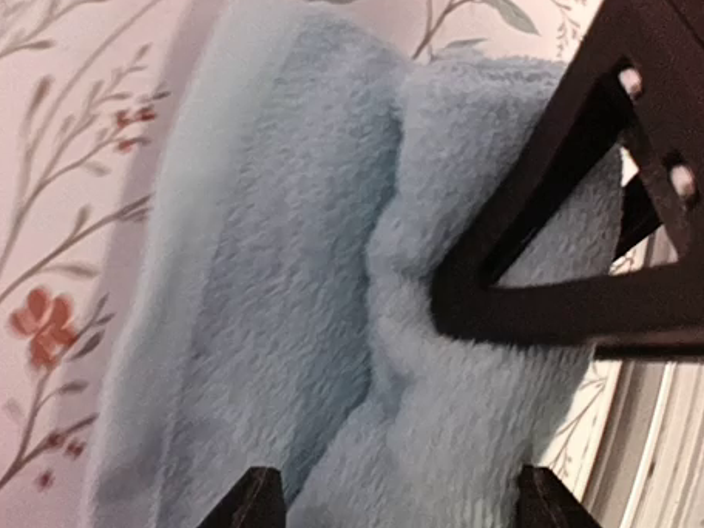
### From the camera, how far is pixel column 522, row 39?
About 6.6in from the camera.

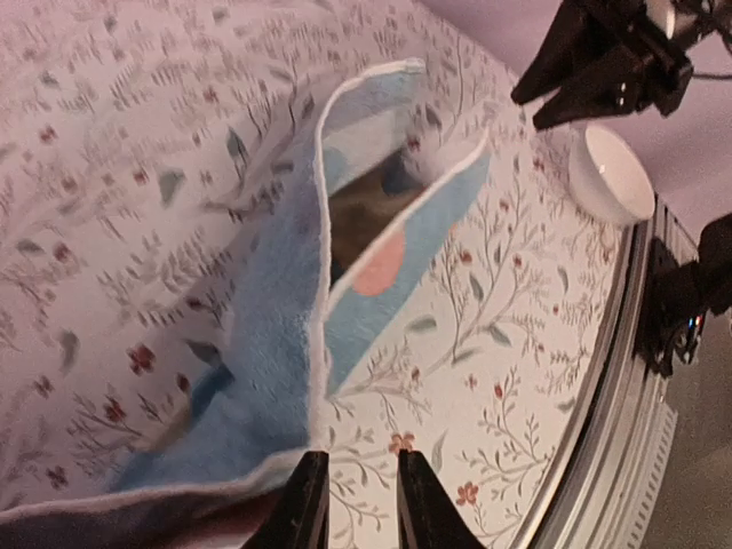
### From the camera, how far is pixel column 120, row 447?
About 7.0in from the camera.

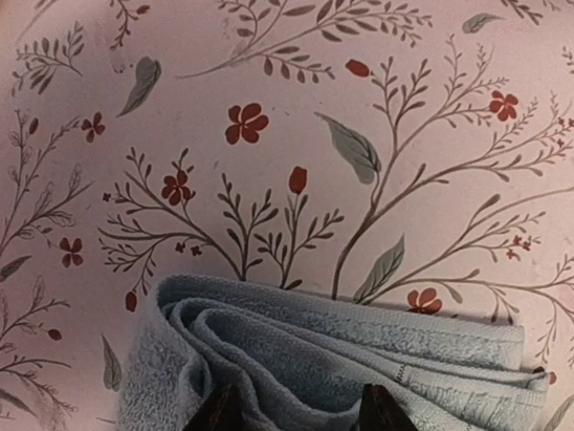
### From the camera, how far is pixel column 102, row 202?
About 5.3in from the camera.

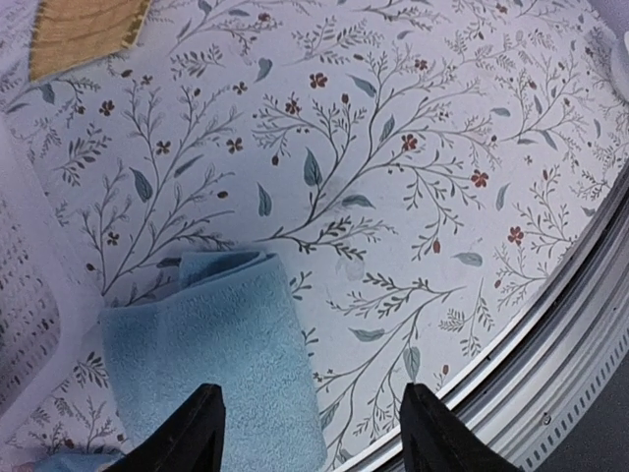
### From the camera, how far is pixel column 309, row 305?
About 9.8in from the camera.

